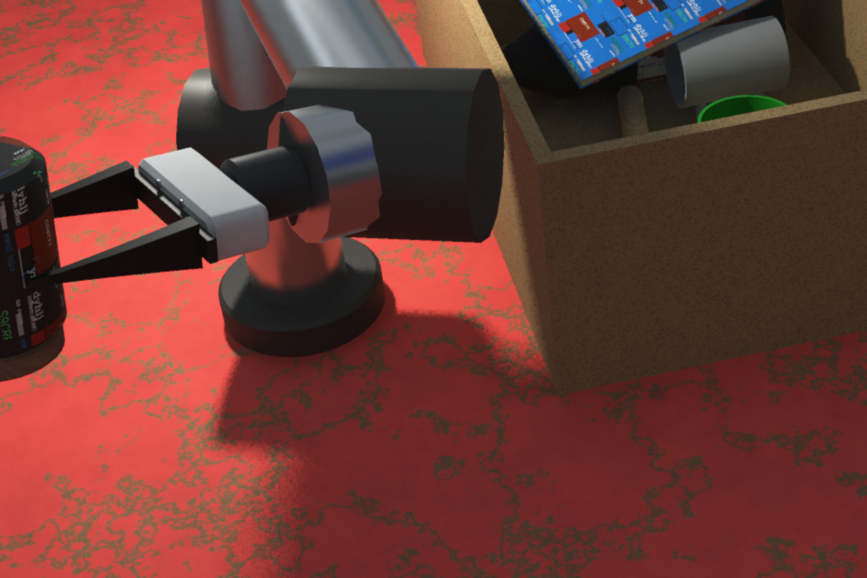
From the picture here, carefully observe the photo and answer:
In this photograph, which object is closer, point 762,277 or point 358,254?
point 762,277

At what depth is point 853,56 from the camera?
61.44 inches

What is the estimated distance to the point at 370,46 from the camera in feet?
3.383

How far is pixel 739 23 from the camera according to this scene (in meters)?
1.541

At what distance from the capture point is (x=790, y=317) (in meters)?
1.285

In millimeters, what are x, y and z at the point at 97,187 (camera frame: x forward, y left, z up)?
(967, 203, 61)

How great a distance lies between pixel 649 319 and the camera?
1258 millimetres

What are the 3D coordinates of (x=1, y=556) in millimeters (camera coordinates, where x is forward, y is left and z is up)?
(1210, 327, -202)

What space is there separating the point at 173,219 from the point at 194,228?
39 mm

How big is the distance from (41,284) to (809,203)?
24.14 inches

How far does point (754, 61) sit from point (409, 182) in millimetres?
657

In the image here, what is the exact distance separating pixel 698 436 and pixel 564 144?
0.442m

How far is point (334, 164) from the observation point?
95.7 centimetres

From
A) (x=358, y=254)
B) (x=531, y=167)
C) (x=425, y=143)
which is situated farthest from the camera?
(x=358, y=254)

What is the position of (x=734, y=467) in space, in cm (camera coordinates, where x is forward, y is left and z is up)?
(119.8, -22.5, -13.4)

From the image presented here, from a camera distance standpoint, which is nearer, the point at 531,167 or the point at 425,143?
the point at 425,143

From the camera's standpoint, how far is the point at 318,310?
1.355 meters

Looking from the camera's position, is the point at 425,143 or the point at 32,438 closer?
the point at 425,143

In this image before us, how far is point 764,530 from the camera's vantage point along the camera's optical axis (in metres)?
1.143

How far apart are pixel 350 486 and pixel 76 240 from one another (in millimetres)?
470

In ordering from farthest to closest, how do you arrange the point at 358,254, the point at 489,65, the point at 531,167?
the point at 358,254, the point at 489,65, the point at 531,167

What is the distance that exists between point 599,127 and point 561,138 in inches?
1.62

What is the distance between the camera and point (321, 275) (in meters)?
1.356
